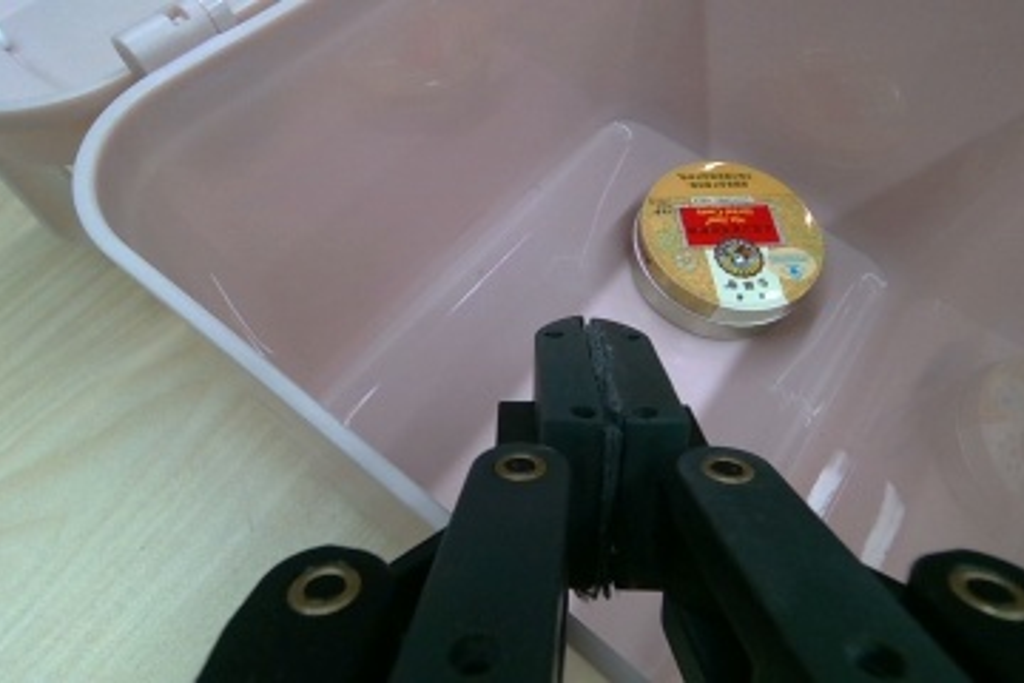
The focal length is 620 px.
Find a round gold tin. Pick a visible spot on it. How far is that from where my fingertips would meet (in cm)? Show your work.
Where the fingertips would meet: at (587, 382), depth ~ 11.4 cm
Round gold tin: at (729, 234), depth ~ 23.1 cm
Forward = object depth - fingertip depth = 23.1 - 11.4 = 11.7 cm
Right of the fingertips ~ 6.3 cm
Down from the fingertips ~ -4.7 cm
Distance = sqrt(forward**2 + right**2 + down**2) = sqrt(11.7**2 + 6.3**2 + (-4.7)**2) = 14.1 cm
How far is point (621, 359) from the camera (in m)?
0.11
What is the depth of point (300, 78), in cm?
13.0
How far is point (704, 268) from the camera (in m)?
0.22
